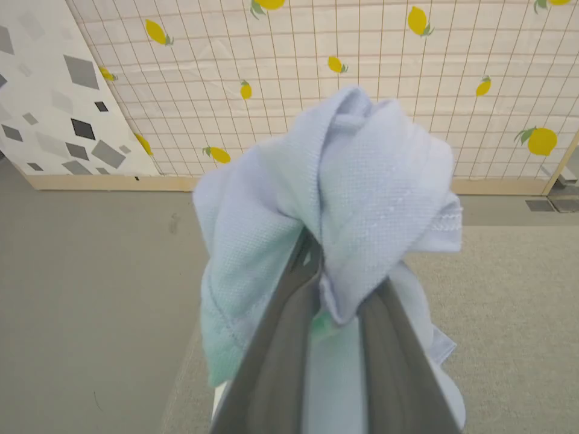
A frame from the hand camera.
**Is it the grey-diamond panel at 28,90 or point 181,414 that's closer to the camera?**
Point 181,414.

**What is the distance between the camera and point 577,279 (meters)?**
0.279 m.

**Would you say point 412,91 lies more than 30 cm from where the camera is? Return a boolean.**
True

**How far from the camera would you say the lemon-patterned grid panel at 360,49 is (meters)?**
0.601 m.

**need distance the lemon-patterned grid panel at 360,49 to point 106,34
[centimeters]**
55.5 cm.

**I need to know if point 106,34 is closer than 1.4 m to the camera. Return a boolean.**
True

